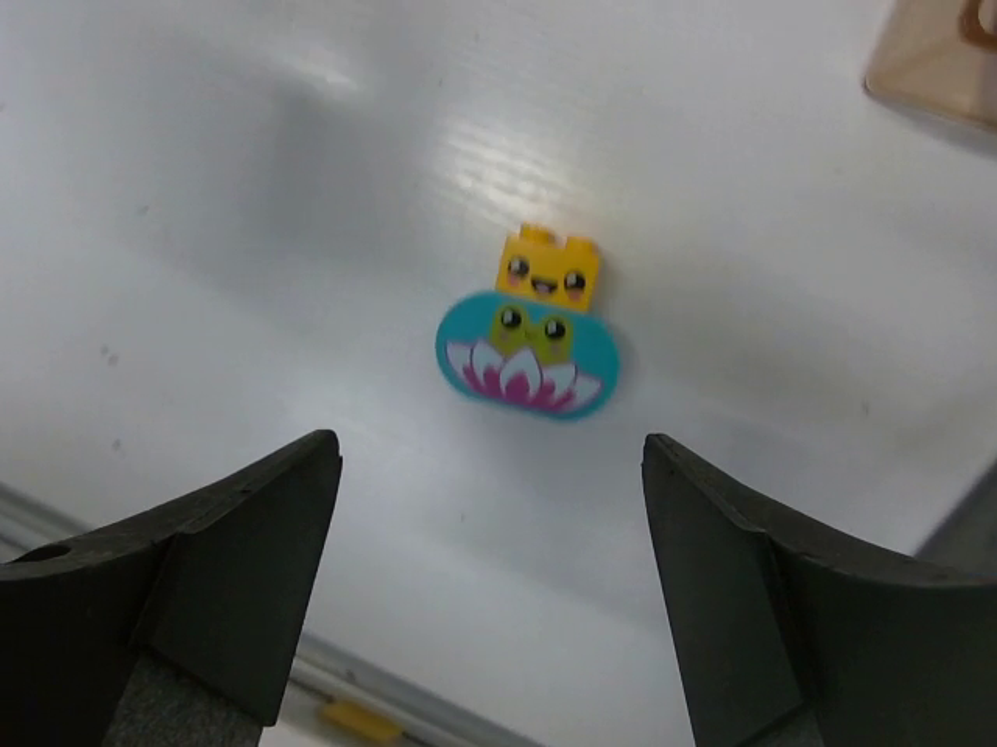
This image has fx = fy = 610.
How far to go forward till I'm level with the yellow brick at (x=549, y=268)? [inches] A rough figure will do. 3 inches
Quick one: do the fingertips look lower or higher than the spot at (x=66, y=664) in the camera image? higher
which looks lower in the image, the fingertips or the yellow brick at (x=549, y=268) the fingertips
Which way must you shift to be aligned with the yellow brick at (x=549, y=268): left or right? right
